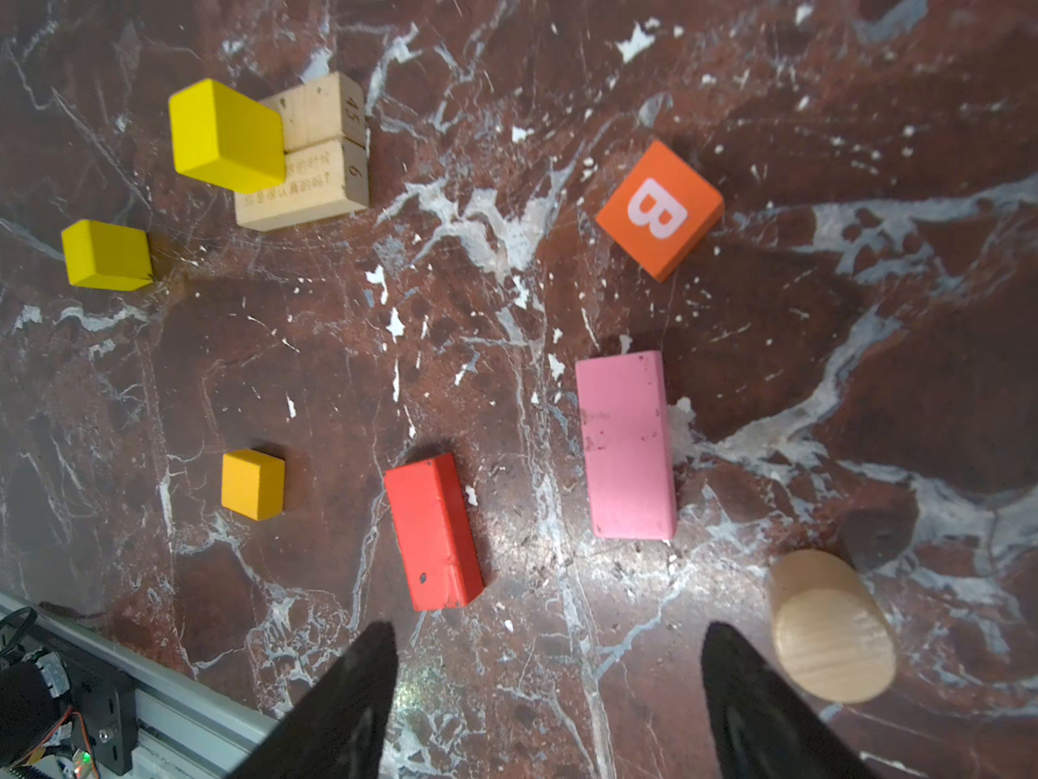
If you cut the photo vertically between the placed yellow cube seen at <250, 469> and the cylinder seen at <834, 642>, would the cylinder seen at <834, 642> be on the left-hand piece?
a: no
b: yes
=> a: no
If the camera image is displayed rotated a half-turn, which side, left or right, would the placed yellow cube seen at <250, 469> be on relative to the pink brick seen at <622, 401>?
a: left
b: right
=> b: right
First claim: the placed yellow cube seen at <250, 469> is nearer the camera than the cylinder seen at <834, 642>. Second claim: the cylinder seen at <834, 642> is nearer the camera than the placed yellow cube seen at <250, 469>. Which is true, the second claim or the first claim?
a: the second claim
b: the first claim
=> a: the second claim
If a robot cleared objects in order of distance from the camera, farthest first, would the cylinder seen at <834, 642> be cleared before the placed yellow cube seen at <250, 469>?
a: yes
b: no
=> b: no
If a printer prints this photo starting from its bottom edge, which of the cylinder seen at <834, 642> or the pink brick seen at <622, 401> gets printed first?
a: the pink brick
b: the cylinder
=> b: the cylinder
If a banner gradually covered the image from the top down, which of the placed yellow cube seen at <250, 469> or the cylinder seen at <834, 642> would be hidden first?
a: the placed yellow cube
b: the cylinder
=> a: the placed yellow cube
